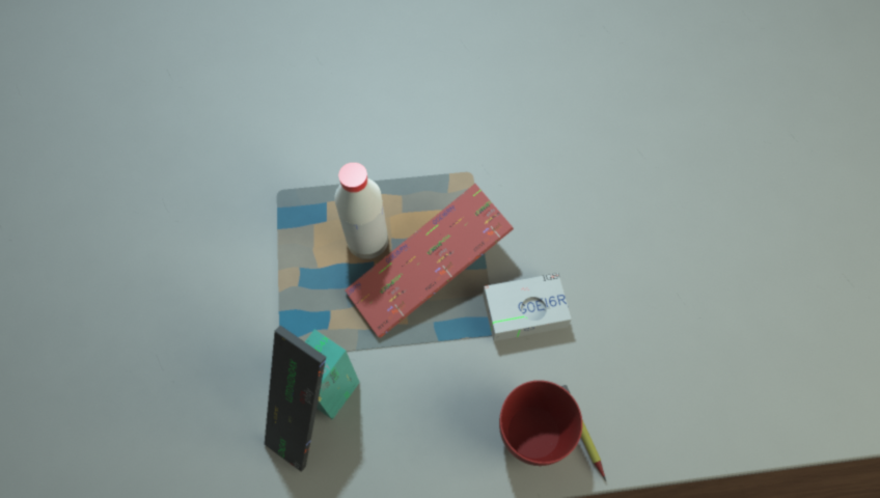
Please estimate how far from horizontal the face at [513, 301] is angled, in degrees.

0

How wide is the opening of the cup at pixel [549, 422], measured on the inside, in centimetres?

8.5

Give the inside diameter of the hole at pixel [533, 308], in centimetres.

3.0

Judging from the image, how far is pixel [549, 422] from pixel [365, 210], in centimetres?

32.2

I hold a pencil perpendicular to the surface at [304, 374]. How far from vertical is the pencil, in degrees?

67

